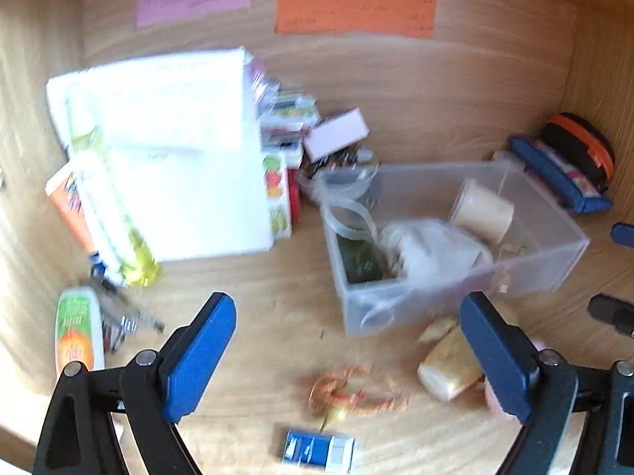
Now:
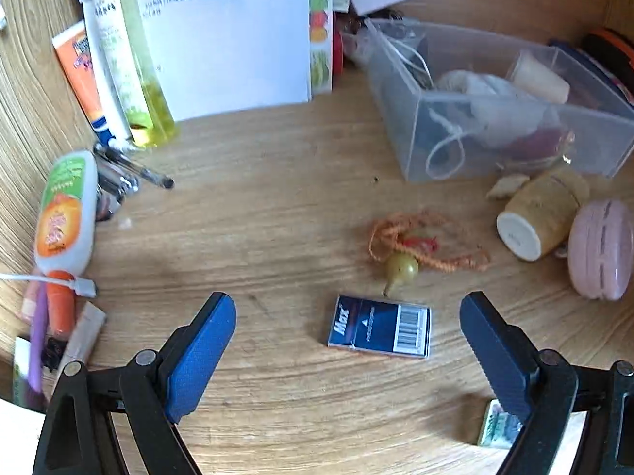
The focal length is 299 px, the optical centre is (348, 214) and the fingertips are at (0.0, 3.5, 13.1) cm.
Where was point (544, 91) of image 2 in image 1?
[486, 222]
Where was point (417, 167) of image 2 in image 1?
[352, 328]
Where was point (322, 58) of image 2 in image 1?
[281, 211]
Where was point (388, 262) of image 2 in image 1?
[324, 409]
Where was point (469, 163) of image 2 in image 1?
[402, 314]
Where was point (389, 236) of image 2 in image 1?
[324, 393]
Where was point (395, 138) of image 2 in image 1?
[339, 296]
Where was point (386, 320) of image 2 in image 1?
[322, 447]
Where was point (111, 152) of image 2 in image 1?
[107, 282]
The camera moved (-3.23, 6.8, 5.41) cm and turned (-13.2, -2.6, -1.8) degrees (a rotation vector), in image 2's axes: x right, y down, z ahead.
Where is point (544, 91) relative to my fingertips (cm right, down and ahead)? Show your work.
Match in image 1: (486, 222)
Lens distortion: too large to triangulate
Depth ≈ 23.0 cm
Right of the camera ≈ 19.4 cm
Down from the camera ≈ -12.1 cm
From the fingertips = (right, down, depth) - fingertips = (19.4, -12.1, 23.0) - (0.0, 3.5, 13.1) = (19.4, -15.6, 9.9) cm
Between the fingers? no
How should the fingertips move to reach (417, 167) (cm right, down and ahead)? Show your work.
Match in image 1: (352, 328)
Lens distortion: too large to triangulate
Depth ≈ 19.1 cm
Right of the camera = (x - centre x) · depth / focal length = (417 - 348) · 19.1 / 299 = 4.4 cm
Down from the camera = (y - centre y) · depth / focal length = (167 - 214) · 19.1 / 299 = -3.0 cm
From the fingertips = (right, down, depth) - fingertips = (4.4, -3.0, 19.1) - (0.0, 3.5, 13.1) = (4.4, -6.5, 6.0) cm
Between the fingers? no
